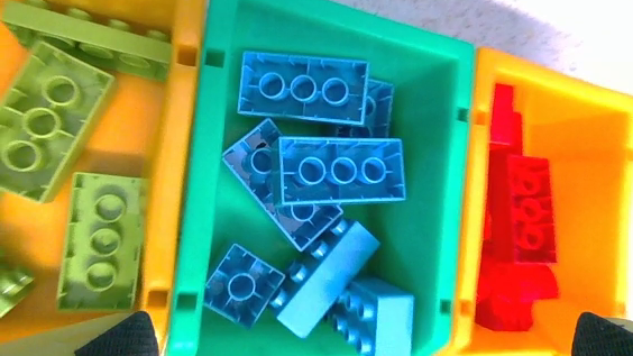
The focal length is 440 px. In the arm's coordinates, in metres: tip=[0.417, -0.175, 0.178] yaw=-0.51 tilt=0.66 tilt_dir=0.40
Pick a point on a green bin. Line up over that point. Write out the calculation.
Green bin: pixel (440, 151)
Where the gripper would land: (247, 254)
Error right in the image ≈ 0.080 m
Error up in the image ≈ 0.052 m
Image right, in the arm's axes = (cos(yaw), sin(yaw)) = (cos(-0.51), sin(-0.51)) = (0.873, -0.488)
Image up, in the arm's axes = (-sin(yaw), cos(yaw)) = (0.488, 0.873)
Move = error right × image right + error up × image up = 0.080 × (0.873, -0.488) + 0.052 × (0.488, 0.873) = (0.095, 0.006) m
New position = tip + move = (0.417, -0.175) + (0.095, 0.006) = (0.512, -0.169) m
Distance to move = √(0.095² + 0.006²) = 0.095 m
Lined up to begin with (within 0.02 m)? 0.095 ≥ 0.02, so no
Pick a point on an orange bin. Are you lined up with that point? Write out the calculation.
Orange bin: pixel (596, 188)
Where the gripper would land: (247, 254)
Error right in the image ≈ 0.199 m
Error up in the image ≈ 0.035 m
Image right, in the arm's axes = (cos(yaw), sin(yaw)) = (cos(-0.51), sin(-0.51)) = (0.873, -0.488)
Image up, in the arm's axes = (-sin(yaw), cos(yaw)) = (0.488, 0.873)
Move = error right × image right + error up × image up = 0.199 × (0.873, -0.488) + 0.035 × (0.488, 0.873) = (0.191, -0.067) m
New position = tip + move = (0.417, -0.175) + (0.191, -0.067) = (0.608, -0.242) m
Distance to move = √(0.191² + (-0.067)²) = 0.202 m
Lined up (within 0.02 m)? 0.202 ≥ 0.02, so no
